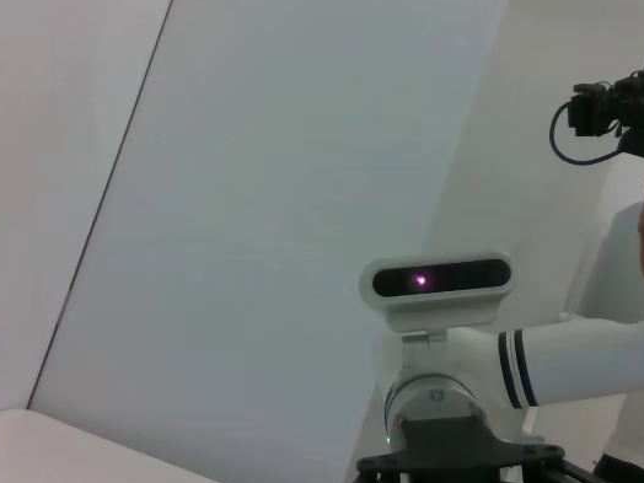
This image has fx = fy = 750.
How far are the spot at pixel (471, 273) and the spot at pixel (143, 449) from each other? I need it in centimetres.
53.8 centimetres.
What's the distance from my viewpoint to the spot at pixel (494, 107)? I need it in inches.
65.8 inches.
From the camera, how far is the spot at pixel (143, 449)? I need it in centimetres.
85.9 centimetres.
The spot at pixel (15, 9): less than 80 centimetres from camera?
Yes.
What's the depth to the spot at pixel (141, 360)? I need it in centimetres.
86.8 centimetres.
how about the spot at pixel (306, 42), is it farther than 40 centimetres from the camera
Yes.
